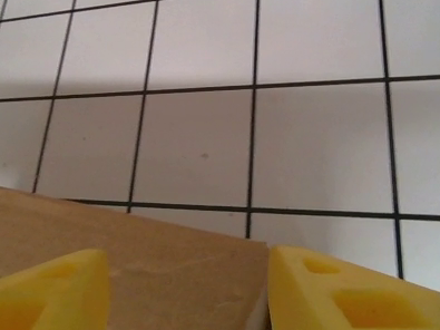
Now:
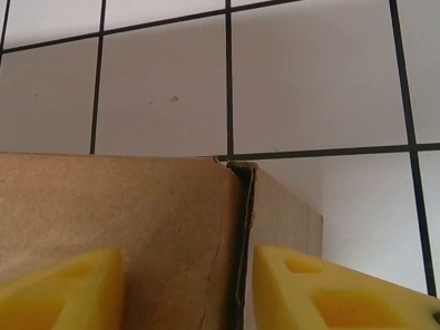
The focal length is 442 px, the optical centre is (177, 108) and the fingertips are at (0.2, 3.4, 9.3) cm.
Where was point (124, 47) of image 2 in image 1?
[164, 106]
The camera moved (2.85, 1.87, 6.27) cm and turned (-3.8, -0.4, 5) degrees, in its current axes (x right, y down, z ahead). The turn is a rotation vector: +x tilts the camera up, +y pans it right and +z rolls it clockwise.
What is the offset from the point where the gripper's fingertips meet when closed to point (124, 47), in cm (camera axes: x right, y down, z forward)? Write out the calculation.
Same point in image 1: (164, 106)
Lens distortion: small
Corrected for the turn = (164, 106) rotated by (3.8, 0.4, -5) degrees = (166, 78)
Parallax in x = 166 - 124 = 42 px
Pixels from centre = 166 - 177 = -11 px
Depth = (focal length · move right - pixels from centre · move ahead) / parallax = (442 · 2.85 - (-11) · 6.27) / 42 = (1259.7 - (-68.97)) / 42 = 1328.67 / 42 = 31.6 cm
Right of the camera = (x - centre x) · depth / focal length = (124 - 177) · 31.6 / 442 = -3.8 cm
Down from the camera = (y - centre y) · depth / focal length = (47 - 108) · 31.6 / 442 = -4.4 cm
Offset = (right, down, depth) - fingertips = (-3.8, -4.4, 31.6) - (0.2, 3.4, 9.3) = (-4.0, -7.8, 22.3) cm
Between the fingers? no
